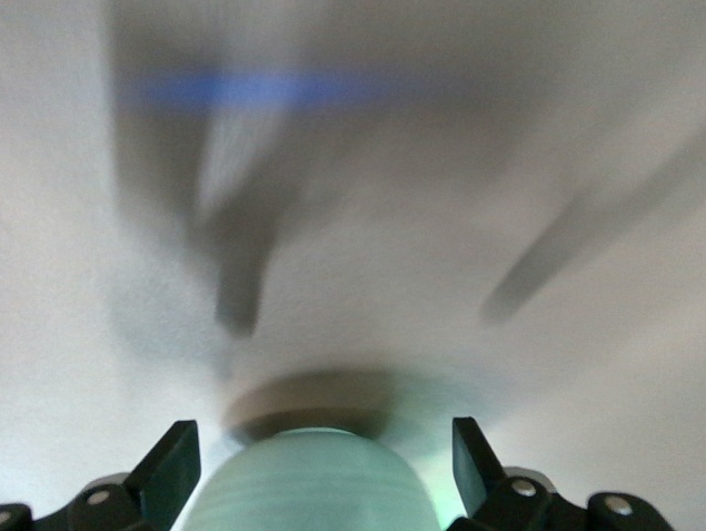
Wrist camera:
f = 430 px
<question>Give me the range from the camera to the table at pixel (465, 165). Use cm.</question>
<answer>11.2 centimetres</answer>
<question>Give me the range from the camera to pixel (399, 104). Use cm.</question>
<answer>9.9 centimetres</answer>
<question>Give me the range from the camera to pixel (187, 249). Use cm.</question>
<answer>13.0 centimetres</answer>
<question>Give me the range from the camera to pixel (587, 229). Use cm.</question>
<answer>13.0 centimetres</answer>
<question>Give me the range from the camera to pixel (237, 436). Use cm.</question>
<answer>22.8 centimetres</answer>
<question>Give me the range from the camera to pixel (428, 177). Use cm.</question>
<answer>11.4 centimetres</answer>
